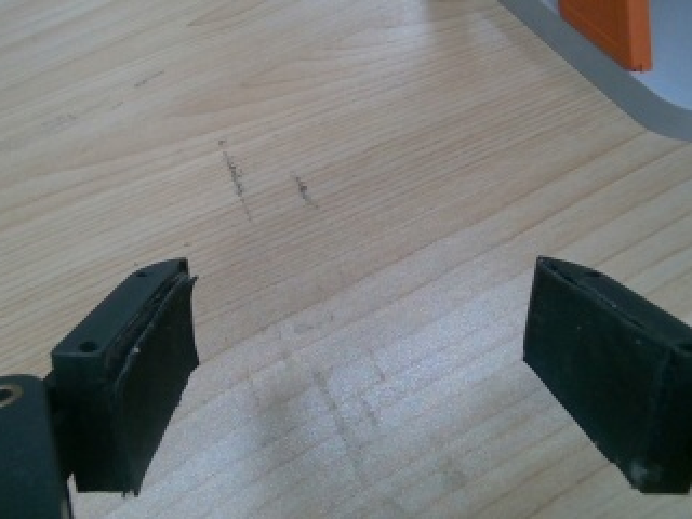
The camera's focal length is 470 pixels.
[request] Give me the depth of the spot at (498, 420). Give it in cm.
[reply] 13 cm
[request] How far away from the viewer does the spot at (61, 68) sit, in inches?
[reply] 8 in
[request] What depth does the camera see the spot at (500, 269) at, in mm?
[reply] 148 mm
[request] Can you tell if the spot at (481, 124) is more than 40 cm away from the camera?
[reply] no
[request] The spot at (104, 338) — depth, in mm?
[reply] 65 mm
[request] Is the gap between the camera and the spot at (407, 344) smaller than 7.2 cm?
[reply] no
